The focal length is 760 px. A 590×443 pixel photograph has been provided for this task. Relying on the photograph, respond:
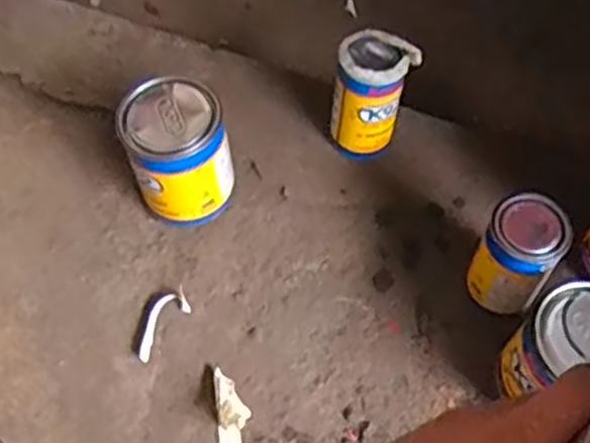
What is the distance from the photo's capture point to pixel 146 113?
0.759m

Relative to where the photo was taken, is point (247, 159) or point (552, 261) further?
point (247, 159)

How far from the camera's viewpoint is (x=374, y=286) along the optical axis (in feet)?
2.670

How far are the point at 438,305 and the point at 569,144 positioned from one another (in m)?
0.525

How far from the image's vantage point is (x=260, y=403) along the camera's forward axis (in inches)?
29.69

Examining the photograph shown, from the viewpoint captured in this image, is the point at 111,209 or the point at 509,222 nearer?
the point at 509,222

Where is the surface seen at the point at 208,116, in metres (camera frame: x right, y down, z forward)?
(-0.086, -0.104, 0.758)

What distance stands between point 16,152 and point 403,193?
0.468 meters

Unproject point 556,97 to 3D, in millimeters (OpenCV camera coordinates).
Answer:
(407, -193, 1186)

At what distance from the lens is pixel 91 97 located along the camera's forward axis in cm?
96.8

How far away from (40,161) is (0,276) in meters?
0.160

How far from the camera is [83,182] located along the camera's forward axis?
2.936ft

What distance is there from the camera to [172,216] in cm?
83.2

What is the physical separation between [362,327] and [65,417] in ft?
1.019

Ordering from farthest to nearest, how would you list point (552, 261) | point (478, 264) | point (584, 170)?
point (584, 170), point (478, 264), point (552, 261)

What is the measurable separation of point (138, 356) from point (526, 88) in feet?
2.490

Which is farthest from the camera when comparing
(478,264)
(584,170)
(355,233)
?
(584,170)

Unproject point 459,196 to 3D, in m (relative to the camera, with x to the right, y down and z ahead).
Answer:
(0.189, -0.028, 0.874)

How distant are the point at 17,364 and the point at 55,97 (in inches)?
14.10

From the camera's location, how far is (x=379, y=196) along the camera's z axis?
0.870m

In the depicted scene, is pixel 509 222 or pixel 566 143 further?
pixel 566 143

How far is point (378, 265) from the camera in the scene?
2.705 ft

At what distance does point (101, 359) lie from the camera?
30.57 inches
